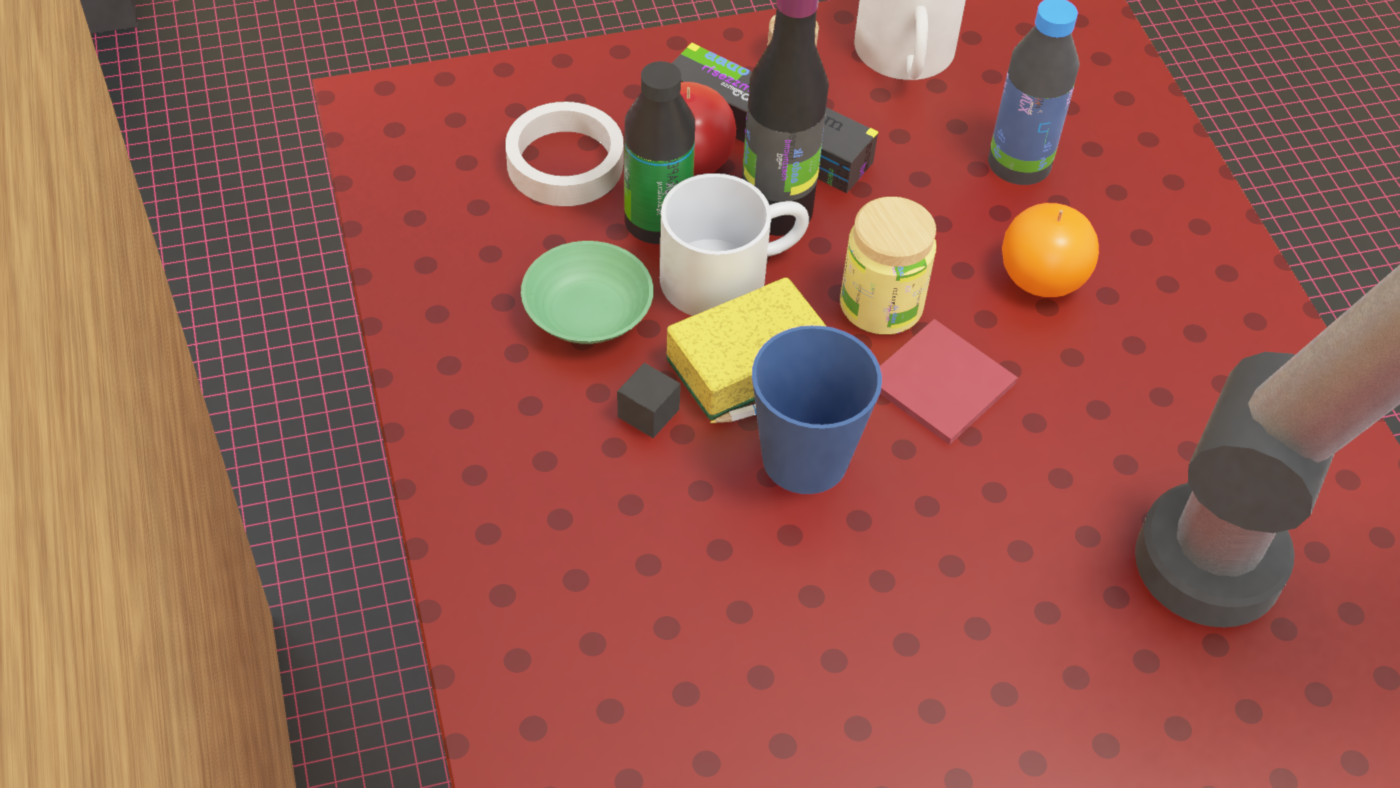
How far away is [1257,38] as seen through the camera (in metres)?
2.891

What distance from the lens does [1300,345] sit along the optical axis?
1.377 meters

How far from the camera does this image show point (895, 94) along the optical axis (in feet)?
5.027

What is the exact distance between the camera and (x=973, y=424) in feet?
4.329

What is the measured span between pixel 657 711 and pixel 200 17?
200.6 centimetres

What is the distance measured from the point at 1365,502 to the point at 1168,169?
346 mm

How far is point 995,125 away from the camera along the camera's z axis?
1.459 metres

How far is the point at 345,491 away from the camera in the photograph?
2.294m

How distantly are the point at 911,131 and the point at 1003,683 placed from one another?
0.524m

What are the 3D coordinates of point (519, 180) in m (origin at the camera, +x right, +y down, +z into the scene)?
(-0.146, -0.173, 1.438)

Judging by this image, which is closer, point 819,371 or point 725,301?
point 819,371

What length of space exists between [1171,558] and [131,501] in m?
0.697

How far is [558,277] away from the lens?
1380mm

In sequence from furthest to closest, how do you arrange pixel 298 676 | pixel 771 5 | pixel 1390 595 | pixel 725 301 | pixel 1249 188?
pixel 771 5
pixel 1249 188
pixel 298 676
pixel 725 301
pixel 1390 595

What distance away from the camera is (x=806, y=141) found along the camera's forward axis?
4.425 feet

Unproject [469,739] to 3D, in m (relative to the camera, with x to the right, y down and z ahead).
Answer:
(-0.150, 0.224, 1.151)

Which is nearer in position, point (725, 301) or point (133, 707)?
point (133, 707)
